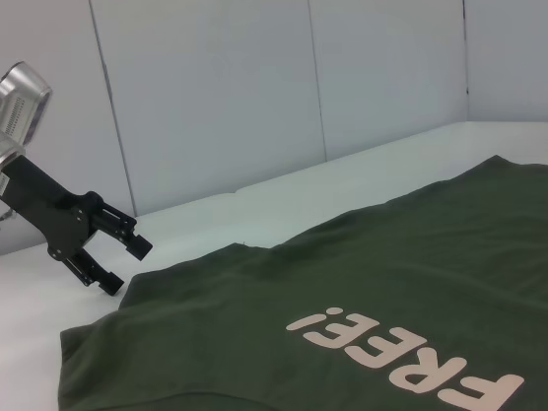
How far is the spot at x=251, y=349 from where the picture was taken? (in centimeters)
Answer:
42.6 centimeters
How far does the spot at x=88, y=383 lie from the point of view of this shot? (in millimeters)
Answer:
401 millimeters
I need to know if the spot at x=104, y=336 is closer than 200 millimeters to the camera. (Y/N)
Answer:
N
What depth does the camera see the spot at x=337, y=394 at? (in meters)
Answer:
0.360 meters
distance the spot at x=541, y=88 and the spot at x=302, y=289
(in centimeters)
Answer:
79.3 centimeters
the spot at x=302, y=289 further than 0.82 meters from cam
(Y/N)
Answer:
N
